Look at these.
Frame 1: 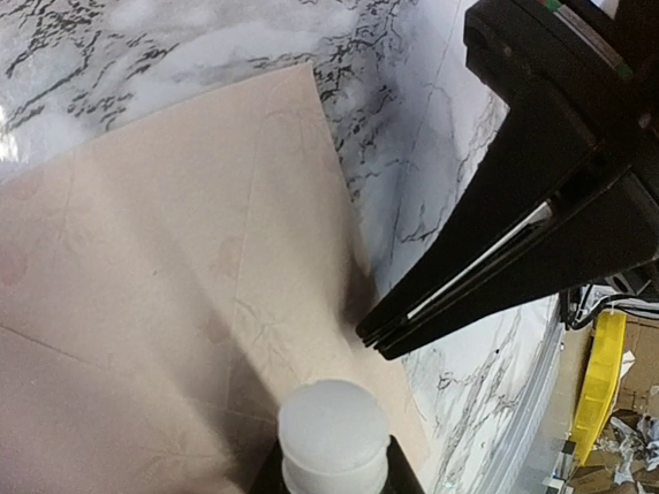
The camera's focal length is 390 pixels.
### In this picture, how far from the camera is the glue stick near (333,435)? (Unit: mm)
Depth: 54 mm.

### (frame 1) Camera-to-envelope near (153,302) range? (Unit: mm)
About 69 mm from the camera.

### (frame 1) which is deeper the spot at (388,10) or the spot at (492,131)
The spot at (492,131) is further.

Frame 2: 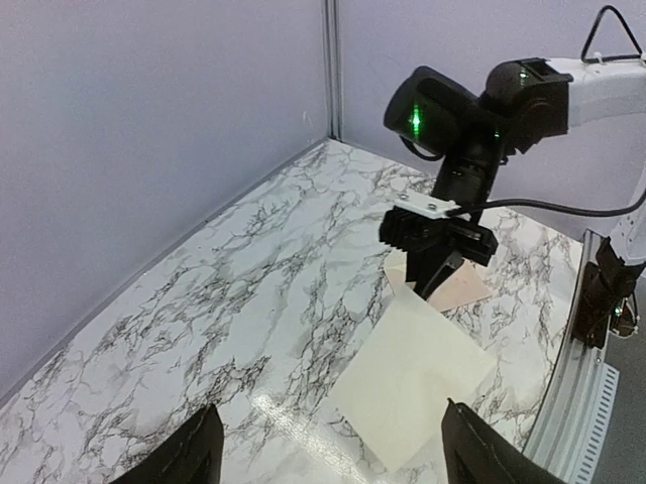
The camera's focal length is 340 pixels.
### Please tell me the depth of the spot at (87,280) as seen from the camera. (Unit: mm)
I'd estimate 527 mm.

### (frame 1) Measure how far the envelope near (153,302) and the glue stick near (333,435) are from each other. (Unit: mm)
It's about 42 mm.

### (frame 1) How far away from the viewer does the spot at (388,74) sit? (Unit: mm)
Its depth is about 120 mm.

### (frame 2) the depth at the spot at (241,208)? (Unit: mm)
724 mm, roughly.

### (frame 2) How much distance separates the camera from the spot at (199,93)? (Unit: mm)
Looks like 569 mm.

